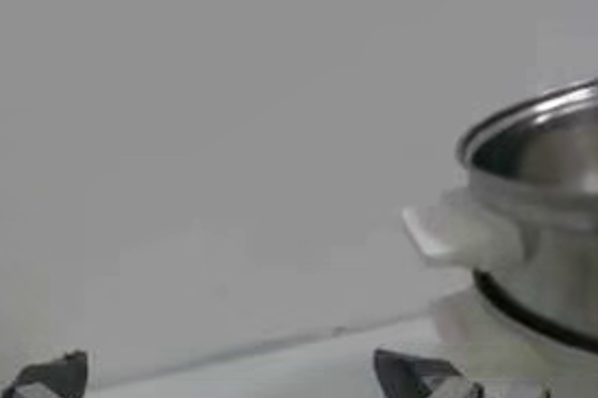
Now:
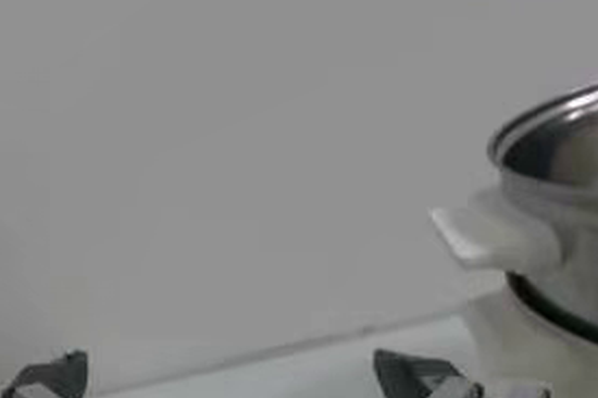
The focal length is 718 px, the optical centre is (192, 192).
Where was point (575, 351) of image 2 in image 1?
[538, 348]
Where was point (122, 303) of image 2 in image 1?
[93, 300]
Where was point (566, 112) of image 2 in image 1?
[534, 114]
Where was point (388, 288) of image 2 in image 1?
[359, 289]
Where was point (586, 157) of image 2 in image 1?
[552, 160]
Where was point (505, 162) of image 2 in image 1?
[474, 162]
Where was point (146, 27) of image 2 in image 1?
[122, 23]
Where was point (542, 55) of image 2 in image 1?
[514, 61]
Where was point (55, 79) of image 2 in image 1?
[29, 73]
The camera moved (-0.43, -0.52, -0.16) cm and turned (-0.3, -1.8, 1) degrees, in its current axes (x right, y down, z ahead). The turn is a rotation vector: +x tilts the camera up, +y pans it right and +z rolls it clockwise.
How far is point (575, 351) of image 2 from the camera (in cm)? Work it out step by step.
Same point in image 1: (538, 348)
Lens distortion: small
With the camera's turn undone = (538, 348) rotated by (0.3, 1.8, -1) degrees = (569, 340)
Parallax in y = 340 - 351 = -11 px
Pixels from centre = 340 - 192 = 148 px
Depth = (focal length * move down - pixels from centre * move ahead) / parallax = (718 * (-0.52) - 148 * (-0.16)) / (-11) = (-373.36 - (-23.68)) / (-11) = -349.68 / (-11) = 31.8 cm
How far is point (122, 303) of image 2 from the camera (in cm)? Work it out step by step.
Same point in image 1: (93, 300)
Lens distortion: small
With the camera's turn undone = (93, 300) rotated by (0.3, 1.8, -1) degrees = (118, 297)
Parallax in y = 297 - 303 = -6 px, too small to triangulate
Depth by eye ≈ 70.3 cm
